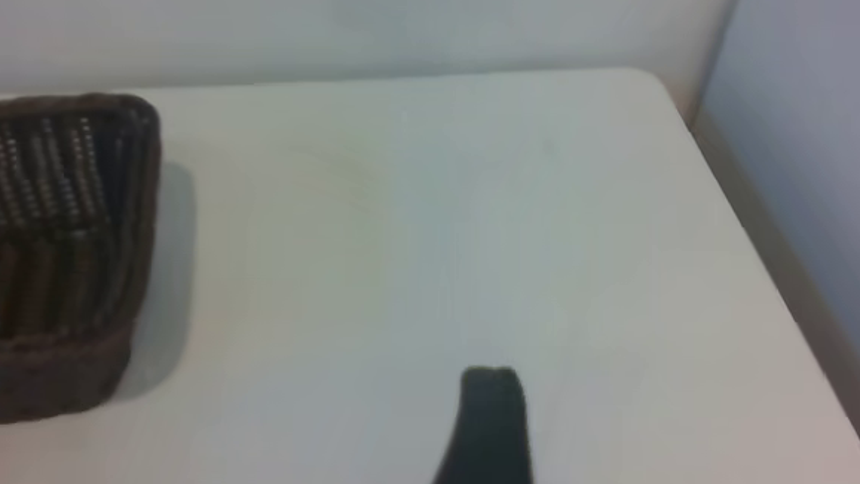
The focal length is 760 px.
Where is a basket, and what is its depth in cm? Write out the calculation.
Location: (37, 184)
Edge pixels: (40, 98), (40, 417)
Span in pixels = 417 − 98 = 319 px
Actual span ≈ 21.0 cm
Depth = focal length × actual span / span in pixels = 760 × 21.0 / 319 = 50.0 cm
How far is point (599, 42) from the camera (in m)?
0.710
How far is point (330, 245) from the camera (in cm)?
56.6
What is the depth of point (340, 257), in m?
0.558
